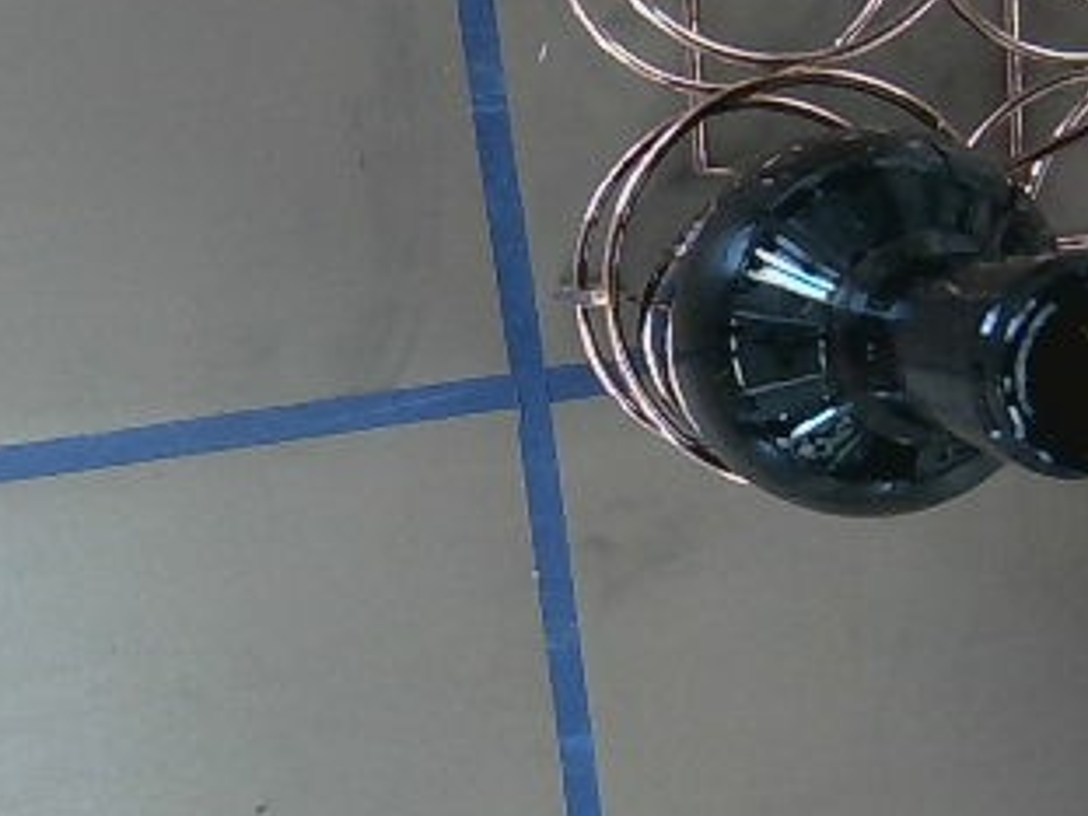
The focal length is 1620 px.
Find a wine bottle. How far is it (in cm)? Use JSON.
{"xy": [883, 330], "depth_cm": 25.3}
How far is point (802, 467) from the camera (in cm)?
29.1
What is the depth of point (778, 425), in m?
0.286
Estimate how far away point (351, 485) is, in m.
0.452
